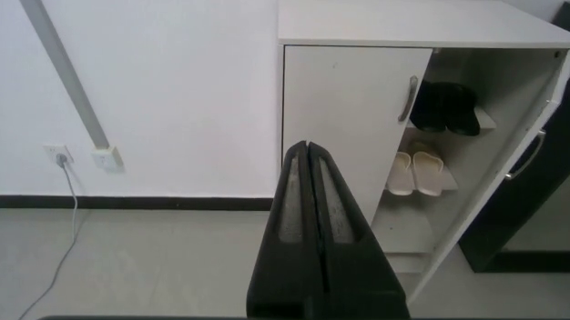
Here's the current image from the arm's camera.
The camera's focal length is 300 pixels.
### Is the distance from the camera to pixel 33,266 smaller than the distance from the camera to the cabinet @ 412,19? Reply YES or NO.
NO.

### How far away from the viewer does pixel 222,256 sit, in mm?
About 878 mm.

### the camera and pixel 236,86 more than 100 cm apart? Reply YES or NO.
NO.

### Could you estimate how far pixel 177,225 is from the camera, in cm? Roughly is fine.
About 95 cm.

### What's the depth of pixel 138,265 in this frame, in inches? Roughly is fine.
About 34 in.

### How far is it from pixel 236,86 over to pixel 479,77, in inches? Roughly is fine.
About 21 in.

